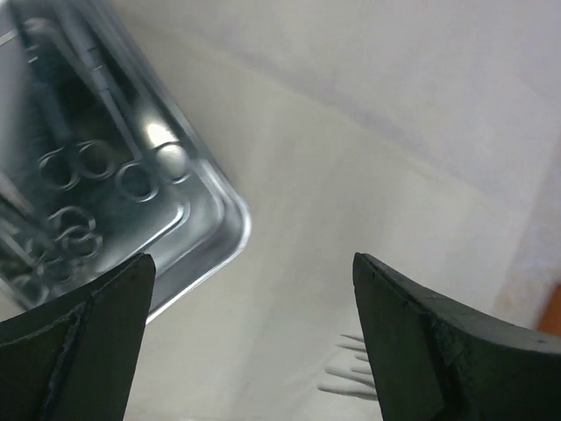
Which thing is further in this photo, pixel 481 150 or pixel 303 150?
pixel 481 150

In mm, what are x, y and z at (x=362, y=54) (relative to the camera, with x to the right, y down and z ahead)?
(72, -138, 341)

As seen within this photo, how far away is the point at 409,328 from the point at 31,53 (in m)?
0.282

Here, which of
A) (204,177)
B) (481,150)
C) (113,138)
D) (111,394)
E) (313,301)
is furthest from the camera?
(481,150)

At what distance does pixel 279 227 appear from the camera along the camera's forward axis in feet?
1.119

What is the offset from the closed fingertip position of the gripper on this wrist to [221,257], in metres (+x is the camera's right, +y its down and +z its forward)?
(-0.040, 0.021, 0.174)

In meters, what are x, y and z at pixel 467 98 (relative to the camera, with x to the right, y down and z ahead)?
(0.190, -0.114, 0.398)

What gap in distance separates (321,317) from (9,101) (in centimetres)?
31.8

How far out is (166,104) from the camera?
28.2cm

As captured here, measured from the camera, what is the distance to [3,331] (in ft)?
0.226

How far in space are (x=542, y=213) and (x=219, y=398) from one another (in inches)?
17.06

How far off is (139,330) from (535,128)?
481 millimetres

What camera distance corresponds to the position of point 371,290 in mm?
127

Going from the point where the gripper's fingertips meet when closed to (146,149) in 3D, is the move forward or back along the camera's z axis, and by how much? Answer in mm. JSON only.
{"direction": "forward", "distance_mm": 134}

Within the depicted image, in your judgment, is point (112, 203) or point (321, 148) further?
point (321, 148)

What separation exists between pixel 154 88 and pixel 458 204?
330 millimetres

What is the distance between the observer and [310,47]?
32.0 cm

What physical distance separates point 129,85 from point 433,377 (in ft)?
0.874

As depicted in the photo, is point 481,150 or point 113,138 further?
point 481,150

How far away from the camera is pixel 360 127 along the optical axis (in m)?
0.354

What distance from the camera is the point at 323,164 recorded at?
13.61 inches

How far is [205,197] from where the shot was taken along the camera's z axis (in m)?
0.309

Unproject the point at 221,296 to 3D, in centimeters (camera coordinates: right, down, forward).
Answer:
(-5.3, 7.5, 33.1)

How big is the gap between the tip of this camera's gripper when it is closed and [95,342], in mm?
69

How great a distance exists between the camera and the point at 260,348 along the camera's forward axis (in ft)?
1.173

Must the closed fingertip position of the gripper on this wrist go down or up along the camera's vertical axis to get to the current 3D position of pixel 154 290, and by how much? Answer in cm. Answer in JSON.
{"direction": "down", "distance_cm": 4.7}

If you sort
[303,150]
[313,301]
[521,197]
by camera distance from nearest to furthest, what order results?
[303,150], [313,301], [521,197]
